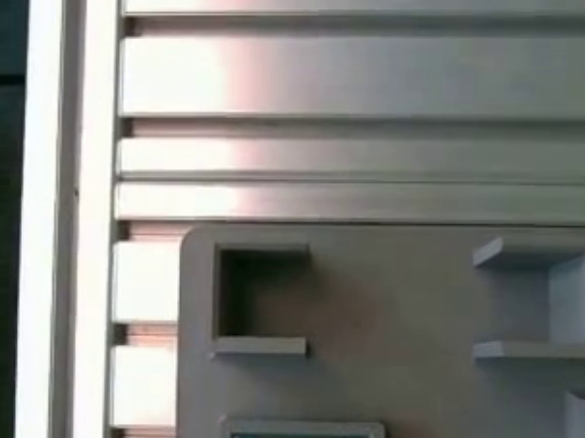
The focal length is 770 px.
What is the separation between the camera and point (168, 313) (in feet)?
0.944

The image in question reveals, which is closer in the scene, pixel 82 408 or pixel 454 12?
pixel 82 408

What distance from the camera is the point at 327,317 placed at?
0.281 meters

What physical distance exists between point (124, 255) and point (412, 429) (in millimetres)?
126

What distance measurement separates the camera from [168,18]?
309 millimetres

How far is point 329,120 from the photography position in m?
0.300

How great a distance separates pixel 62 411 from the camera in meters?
0.285

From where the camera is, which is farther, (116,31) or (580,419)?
(116,31)

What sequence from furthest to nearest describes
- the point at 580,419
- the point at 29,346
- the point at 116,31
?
the point at 116,31 → the point at 29,346 → the point at 580,419

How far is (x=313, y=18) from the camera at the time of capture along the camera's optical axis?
0.307 m

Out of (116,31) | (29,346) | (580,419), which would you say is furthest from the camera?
(116,31)

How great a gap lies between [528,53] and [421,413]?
0.141 m

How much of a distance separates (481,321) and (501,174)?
0.056m

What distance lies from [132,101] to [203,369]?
108 mm

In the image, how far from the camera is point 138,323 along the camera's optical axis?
0.949ft

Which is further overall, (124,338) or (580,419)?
(124,338)

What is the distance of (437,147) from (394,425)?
0.346 feet

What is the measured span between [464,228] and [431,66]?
64mm

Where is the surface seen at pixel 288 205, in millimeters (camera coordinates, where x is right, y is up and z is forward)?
(-2, 5, 295)

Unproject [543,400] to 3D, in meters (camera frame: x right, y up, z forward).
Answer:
(0.091, -0.066, 0.274)

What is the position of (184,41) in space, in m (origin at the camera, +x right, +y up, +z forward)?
(-0.042, 0.068, 0.307)

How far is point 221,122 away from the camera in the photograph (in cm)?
30.2

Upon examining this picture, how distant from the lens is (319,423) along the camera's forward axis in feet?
0.860
